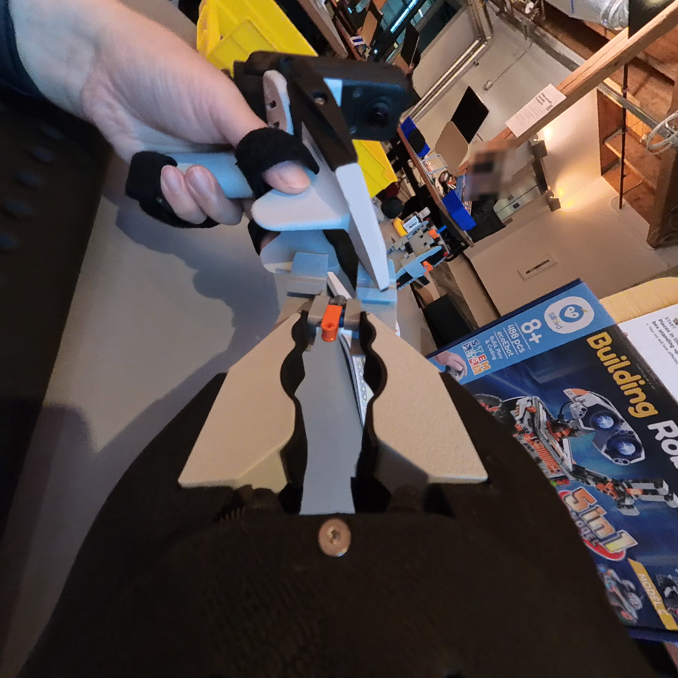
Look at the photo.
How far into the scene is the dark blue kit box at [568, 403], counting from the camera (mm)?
Looks like 317 mm.
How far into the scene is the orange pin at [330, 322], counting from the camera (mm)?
Looks like 138 mm.
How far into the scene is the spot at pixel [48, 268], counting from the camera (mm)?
Looks like 137 mm.
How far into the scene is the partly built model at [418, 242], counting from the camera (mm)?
Looks like 453 mm.
